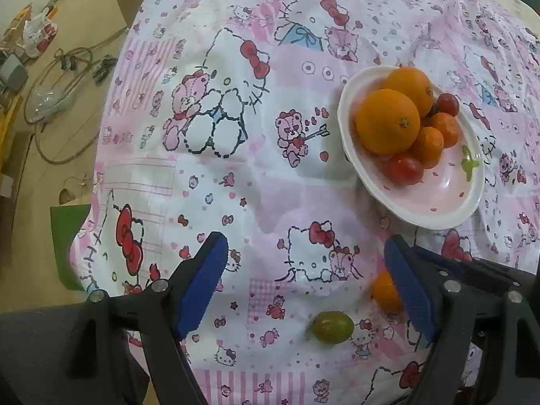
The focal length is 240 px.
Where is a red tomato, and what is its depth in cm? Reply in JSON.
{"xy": [405, 170], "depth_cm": 21.4}
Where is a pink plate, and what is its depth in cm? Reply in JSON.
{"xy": [444, 198], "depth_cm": 23.6}
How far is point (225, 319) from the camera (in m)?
0.153
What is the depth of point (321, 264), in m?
0.191
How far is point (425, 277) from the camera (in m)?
0.075
